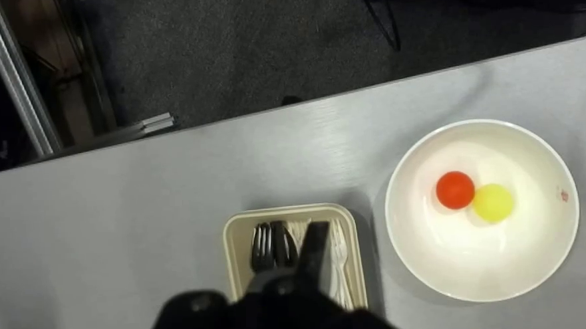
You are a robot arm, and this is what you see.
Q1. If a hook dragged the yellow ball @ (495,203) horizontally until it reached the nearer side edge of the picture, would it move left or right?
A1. Right.

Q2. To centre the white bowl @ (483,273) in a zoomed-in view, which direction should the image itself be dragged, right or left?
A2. Left.

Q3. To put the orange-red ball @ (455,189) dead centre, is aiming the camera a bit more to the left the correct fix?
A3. No.

